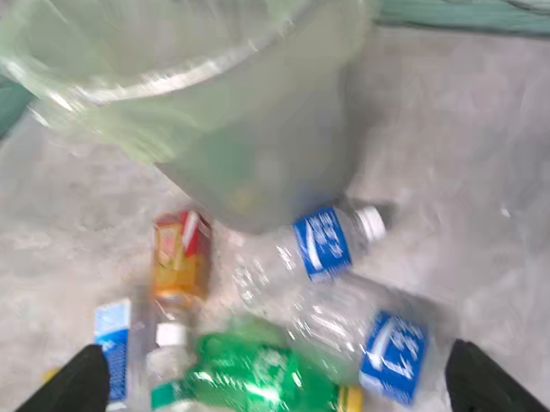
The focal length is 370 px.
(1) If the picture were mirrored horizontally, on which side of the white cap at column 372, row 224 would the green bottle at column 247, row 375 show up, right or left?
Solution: Right
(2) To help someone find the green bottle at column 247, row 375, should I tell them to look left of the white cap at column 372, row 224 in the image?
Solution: Yes
